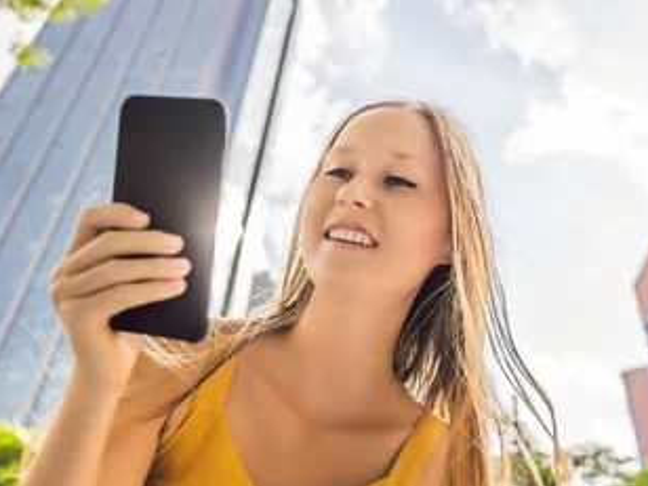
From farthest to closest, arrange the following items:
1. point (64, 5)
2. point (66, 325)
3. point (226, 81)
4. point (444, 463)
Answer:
point (226, 81)
point (64, 5)
point (444, 463)
point (66, 325)

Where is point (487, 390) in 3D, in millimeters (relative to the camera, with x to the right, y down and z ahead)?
(426, 386, 1900)

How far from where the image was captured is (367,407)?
1798mm

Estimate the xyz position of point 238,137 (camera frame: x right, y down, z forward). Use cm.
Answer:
(-600, -747, 5478)

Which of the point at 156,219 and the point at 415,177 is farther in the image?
the point at 415,177

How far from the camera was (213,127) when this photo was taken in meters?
1.17

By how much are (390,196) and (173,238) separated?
783 mm

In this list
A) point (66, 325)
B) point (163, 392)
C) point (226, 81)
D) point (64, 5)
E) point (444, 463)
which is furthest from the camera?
point (226, 81)

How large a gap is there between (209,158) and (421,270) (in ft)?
2.56

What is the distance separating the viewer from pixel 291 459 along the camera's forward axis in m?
1.61

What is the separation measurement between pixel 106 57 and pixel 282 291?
7228 cm

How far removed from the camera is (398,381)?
192 centimetres

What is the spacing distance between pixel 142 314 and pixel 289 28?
73530 mm

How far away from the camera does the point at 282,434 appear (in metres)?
1.64

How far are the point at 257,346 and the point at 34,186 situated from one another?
63378 millimetres

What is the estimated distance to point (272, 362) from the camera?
1.77 metres

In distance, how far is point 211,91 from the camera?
61.0 meters

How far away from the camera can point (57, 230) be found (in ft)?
191

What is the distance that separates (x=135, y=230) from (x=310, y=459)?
82cm

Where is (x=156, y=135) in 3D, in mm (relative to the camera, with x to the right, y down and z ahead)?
(-249, -159, 1160)

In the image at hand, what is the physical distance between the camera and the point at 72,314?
0.98 m

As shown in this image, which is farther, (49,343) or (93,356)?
(49,343)

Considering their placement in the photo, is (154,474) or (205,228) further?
(154,474)
